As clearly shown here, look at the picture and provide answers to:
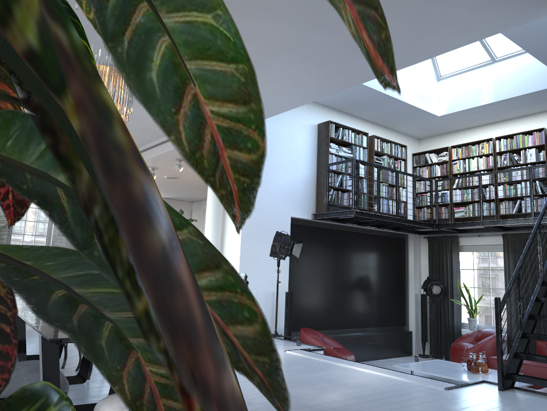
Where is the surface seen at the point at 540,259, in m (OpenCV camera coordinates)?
(2.92, 0.79, 5.17)

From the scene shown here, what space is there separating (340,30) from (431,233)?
630cm

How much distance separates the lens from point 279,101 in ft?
21.6

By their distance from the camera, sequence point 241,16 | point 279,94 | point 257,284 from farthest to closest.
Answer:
1. point 257,284
2. point 279,94
3. point 241,16

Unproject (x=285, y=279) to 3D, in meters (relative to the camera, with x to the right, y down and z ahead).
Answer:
(0.19, 1.49, 7.58)

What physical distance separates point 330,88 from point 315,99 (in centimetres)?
42

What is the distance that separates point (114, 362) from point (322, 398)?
3.12m

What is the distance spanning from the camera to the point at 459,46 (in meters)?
4.82

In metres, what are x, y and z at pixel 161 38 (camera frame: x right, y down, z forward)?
(-0.20, -0.27, 0.85)

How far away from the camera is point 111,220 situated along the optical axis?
279 millimetres

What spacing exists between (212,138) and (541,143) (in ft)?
28.4

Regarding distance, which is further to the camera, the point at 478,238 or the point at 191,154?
the point at 478,238

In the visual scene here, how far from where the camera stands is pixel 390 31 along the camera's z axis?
4.59 m

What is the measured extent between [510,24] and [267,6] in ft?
7.38

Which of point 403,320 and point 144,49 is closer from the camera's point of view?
point 144,49

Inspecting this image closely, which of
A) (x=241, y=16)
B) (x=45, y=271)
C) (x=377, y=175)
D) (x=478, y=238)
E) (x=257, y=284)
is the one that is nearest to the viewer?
(x=45, y=271)

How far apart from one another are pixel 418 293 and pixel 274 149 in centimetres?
455

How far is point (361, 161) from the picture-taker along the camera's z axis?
767 cm

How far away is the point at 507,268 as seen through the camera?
27.7 ft

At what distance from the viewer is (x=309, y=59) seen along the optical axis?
5241mm

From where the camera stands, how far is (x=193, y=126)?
3.02 ft

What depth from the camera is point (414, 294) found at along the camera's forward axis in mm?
9650
